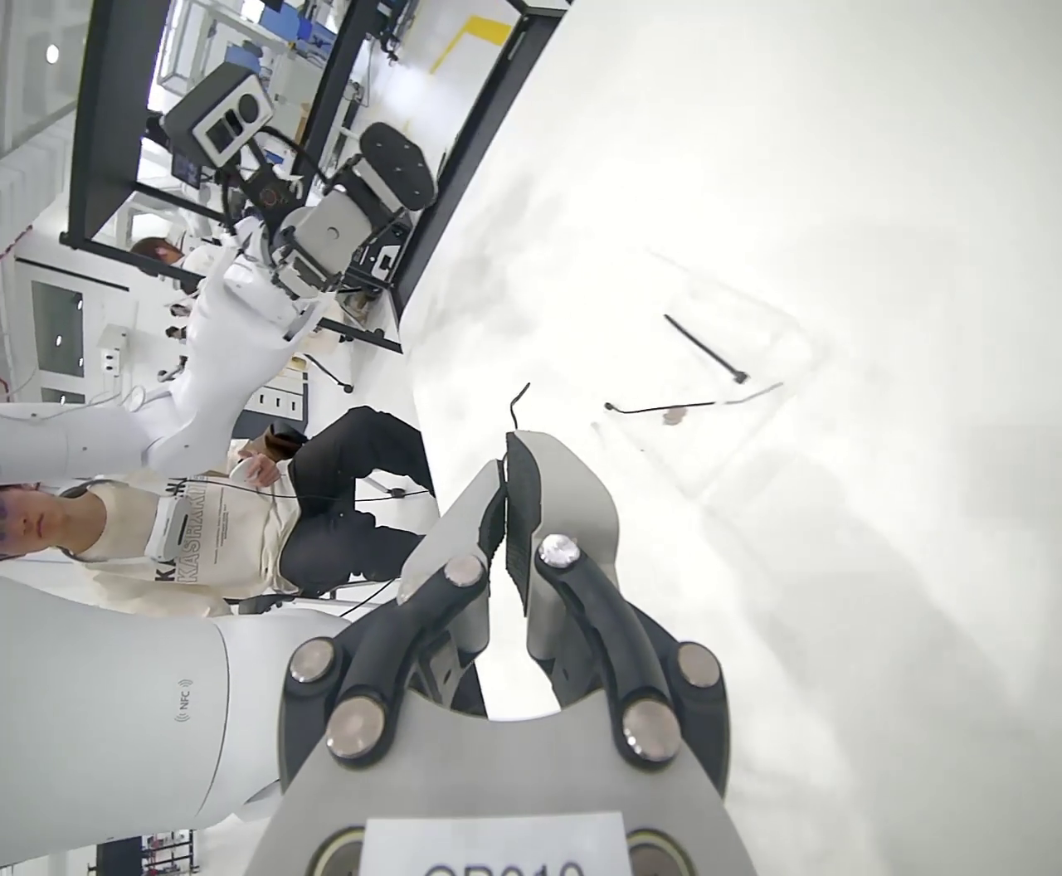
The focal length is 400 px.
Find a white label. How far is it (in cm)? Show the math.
Location: (548, 844)
Edges: (365, 844), (626, 844)
Size in the image = 626 - 365 = 261 px
True size ~ 3.3 cm
Distance = focal length * true size / size in the image = 400 * 3.3 / 261 = 5.1 cm
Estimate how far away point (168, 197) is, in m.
0.80
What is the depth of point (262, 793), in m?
0.40
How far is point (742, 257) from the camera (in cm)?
20.8
